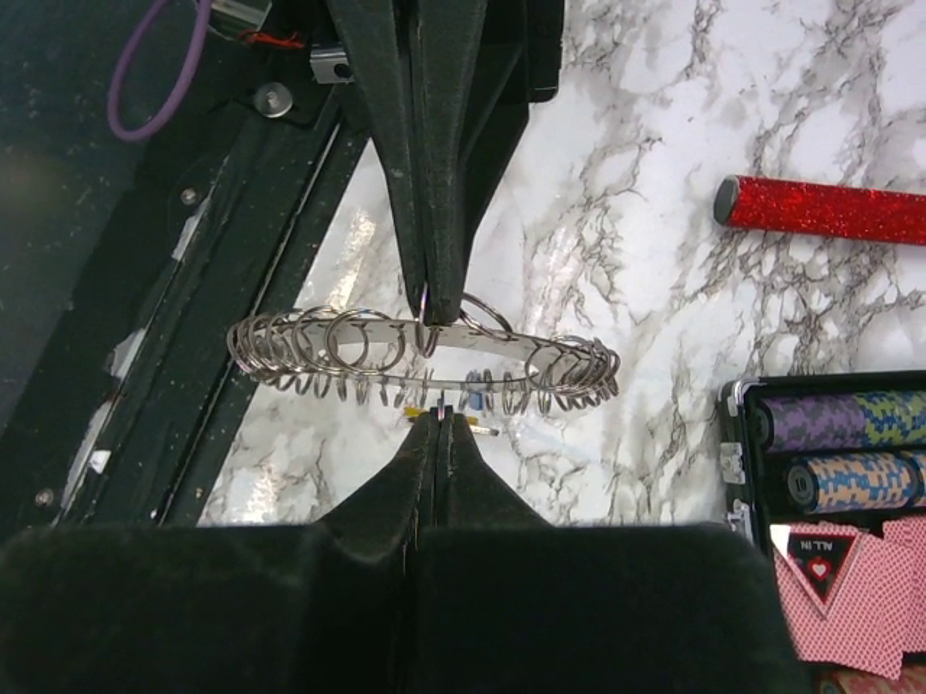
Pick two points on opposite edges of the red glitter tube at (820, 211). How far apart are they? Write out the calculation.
True size ≈ 3.6 cm
Endpoints: (818, 232), (823, 185)
Apparent size = √((823 - 818)² + (232 - 185)²) = 47 px
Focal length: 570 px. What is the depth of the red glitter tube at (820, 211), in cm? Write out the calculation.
Depth = focal length · true size / apparent size = 570 · 3.6 / 47 = 43.7 cm
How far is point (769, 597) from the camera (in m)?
0.032
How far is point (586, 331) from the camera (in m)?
0.438
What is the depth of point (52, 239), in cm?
42.3
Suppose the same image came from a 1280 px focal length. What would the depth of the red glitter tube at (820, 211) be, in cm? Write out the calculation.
Depth = focal length · true size / apparent size = 1280 · 3.6 / 47 = 98.0 cm
